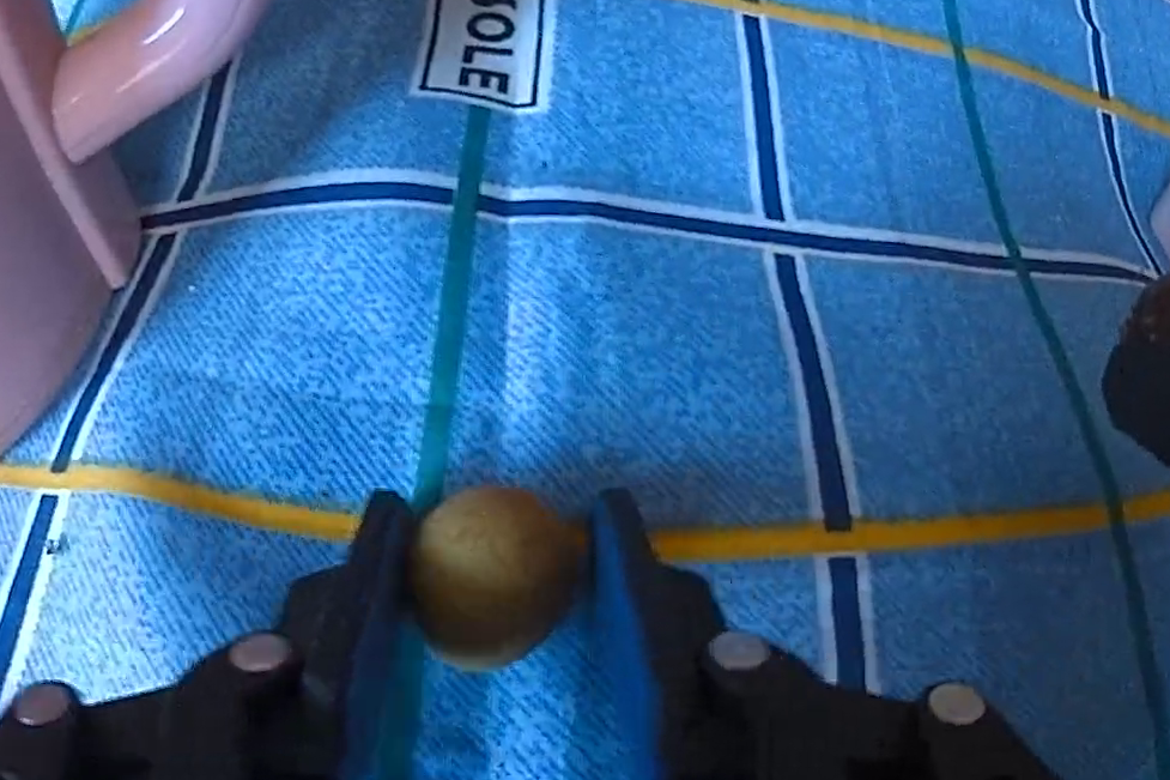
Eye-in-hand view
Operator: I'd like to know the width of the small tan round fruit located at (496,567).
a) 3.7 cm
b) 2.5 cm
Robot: b) 2.5 cm
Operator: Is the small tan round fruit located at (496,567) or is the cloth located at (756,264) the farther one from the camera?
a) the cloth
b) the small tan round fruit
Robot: a) the cloth
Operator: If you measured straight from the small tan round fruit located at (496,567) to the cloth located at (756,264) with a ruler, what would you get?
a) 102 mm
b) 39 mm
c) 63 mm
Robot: a) 102 mm
